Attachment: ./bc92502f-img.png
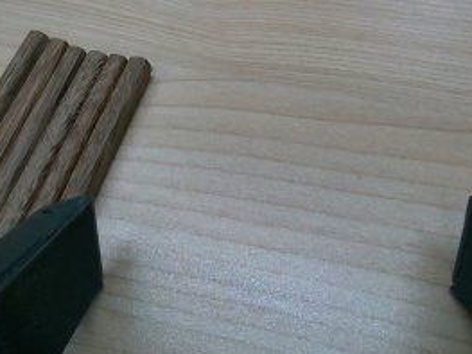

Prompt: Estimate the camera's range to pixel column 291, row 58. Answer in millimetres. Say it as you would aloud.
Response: One hundred thirty-four millimetres.

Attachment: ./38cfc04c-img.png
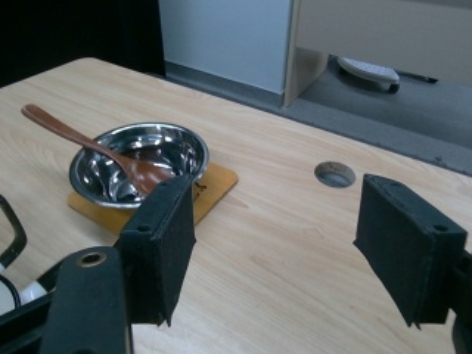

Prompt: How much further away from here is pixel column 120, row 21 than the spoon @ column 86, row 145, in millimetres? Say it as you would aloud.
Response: One thousand ninety-four millimetres.

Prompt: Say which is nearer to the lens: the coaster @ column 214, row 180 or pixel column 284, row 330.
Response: Pixel column 284, row 330.

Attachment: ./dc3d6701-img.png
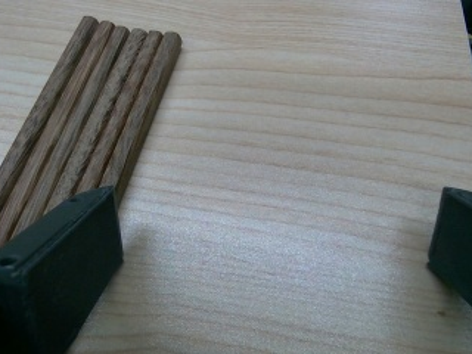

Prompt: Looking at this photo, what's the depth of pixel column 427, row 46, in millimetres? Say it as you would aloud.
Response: One hundred thirty-four millimetres.

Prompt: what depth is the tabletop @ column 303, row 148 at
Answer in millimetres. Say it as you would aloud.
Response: One hundred thirteen millimetres.

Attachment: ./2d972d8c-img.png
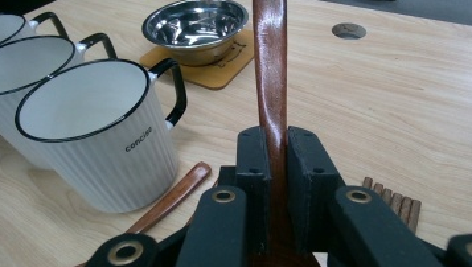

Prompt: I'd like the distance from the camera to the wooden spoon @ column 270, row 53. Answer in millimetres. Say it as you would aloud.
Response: One hundred seven millimetres.

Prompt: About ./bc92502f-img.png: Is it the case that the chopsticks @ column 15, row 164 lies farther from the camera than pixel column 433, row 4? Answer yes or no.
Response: No.

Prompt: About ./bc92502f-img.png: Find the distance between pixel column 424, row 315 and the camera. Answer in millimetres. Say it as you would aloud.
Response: Ninety-three millimetres.

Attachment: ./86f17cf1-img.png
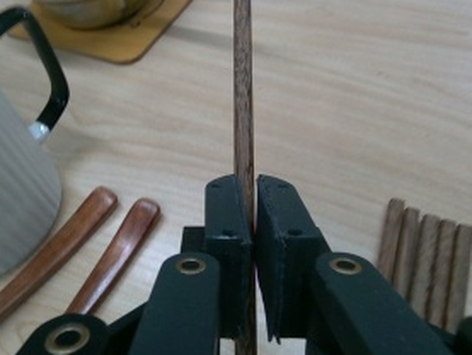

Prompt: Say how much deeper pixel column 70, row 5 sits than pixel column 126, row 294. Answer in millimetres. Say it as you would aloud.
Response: Eighty-four millimetres.

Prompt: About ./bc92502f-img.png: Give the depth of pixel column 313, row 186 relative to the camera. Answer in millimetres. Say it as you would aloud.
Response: One hundred ten millimetres.

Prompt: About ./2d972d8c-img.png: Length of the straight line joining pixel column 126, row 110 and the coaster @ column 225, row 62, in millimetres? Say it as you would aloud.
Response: One hundred sixty-seven millimetres.

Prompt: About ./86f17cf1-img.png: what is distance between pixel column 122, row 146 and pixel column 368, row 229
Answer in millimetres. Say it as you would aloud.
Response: One hundred forty-eight millimetres.

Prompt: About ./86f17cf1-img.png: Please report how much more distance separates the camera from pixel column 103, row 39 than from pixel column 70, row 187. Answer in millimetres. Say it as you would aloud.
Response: Seventy-five millimetres.

